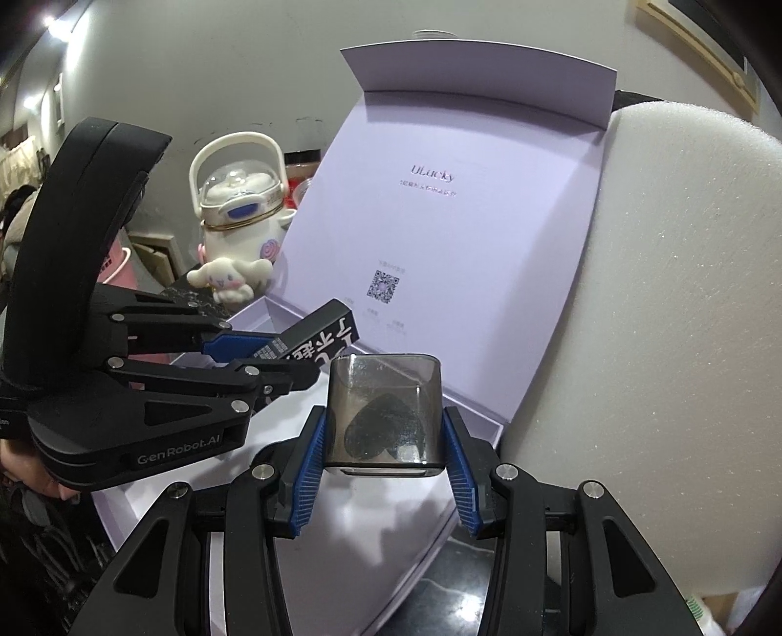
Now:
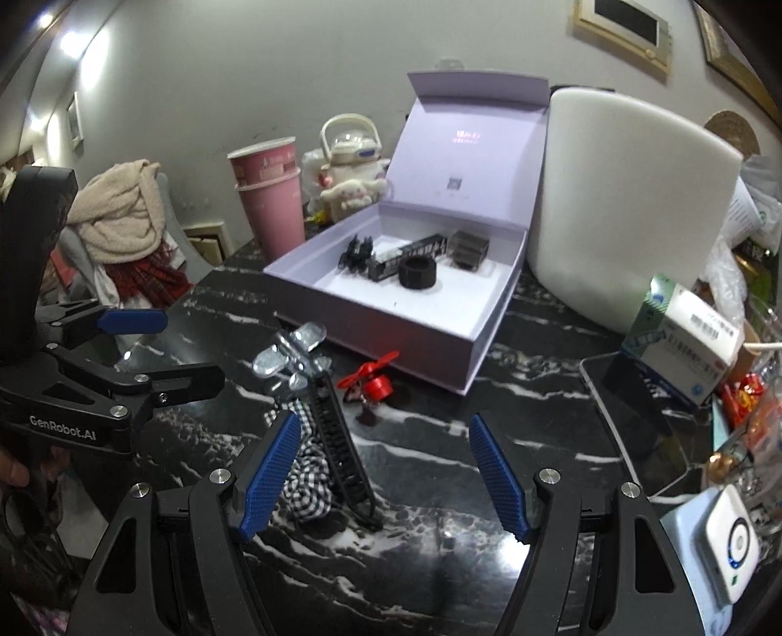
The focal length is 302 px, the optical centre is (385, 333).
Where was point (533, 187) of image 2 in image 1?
[546, 323]
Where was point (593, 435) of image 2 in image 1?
out of view
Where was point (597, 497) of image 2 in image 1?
on the gripper
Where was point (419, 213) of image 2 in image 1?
hidden
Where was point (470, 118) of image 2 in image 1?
[446, 137]
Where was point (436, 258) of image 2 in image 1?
hidden
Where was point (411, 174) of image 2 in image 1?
[314, 254]
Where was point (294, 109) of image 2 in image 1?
[234, 109]
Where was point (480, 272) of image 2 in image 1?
hidden
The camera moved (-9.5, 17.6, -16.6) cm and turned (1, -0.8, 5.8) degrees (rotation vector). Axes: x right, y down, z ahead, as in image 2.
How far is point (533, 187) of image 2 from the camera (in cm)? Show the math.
Same point in image 1: (546, 323)
Lens distortion: too large to triangulate
Depth ≈ 32.0 cm
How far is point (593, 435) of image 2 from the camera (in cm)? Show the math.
Same point in image 1: out of view, so can't triangulate
Depth ≈ 18.8 cm
